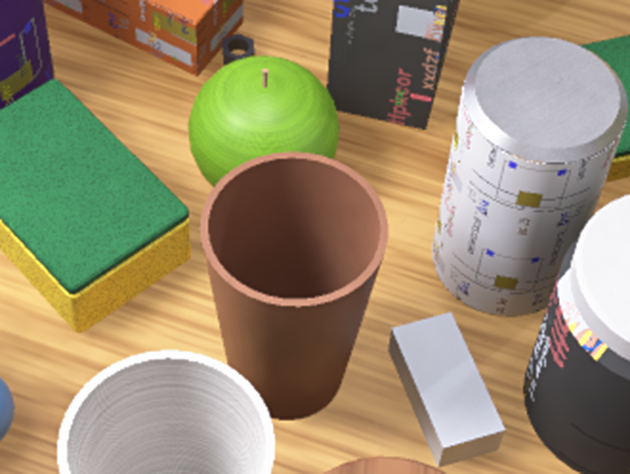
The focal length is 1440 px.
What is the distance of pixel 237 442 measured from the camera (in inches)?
21.53

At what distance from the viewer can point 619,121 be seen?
0.574 metres

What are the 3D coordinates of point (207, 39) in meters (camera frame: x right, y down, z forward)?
(-0.054, -0.099, 0.724)

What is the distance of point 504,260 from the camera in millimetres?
621

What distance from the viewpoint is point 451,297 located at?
0.666 meters

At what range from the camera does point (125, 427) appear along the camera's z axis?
0.549m

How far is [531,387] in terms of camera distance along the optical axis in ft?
2.017

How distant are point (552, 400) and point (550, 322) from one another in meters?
0.037

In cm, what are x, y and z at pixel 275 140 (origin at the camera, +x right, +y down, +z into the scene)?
(-1.7, -4.3, 64.2)

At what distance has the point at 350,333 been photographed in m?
0.574

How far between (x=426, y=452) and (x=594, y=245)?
0.126 meters

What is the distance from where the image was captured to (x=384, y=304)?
26.08 inches

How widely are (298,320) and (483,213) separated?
10.7cm

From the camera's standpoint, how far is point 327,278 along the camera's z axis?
617 mm

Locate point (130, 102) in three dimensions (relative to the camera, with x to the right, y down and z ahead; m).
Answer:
(-0.093, -0.068, 0.725)
